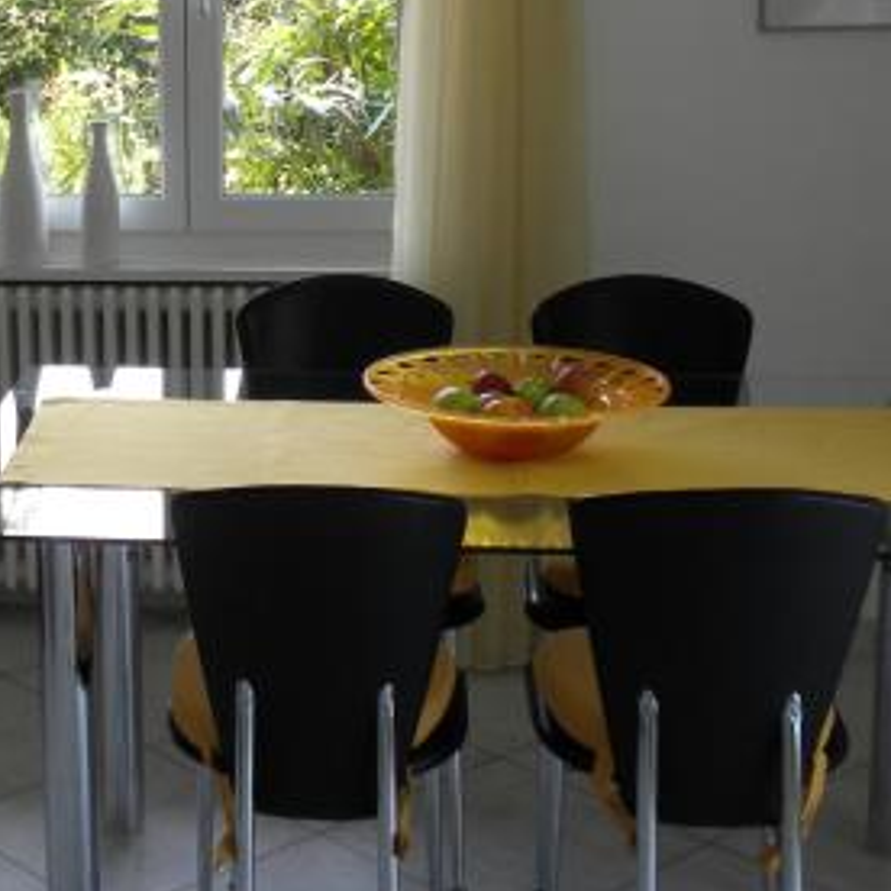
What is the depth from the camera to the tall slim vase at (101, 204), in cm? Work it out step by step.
Edge pixels: (102, 120), (101, 271)
Actual size across the view ≈ 34.0 cm
Size in pixels = √((102 − 101)² + (271 − 120)²) = 151 px
Focal length ≈ 1790 px
Depth = focal length × actual size ÷ size in pixels = 1790 × 34.0 ÷ 151 = 403.0 cm
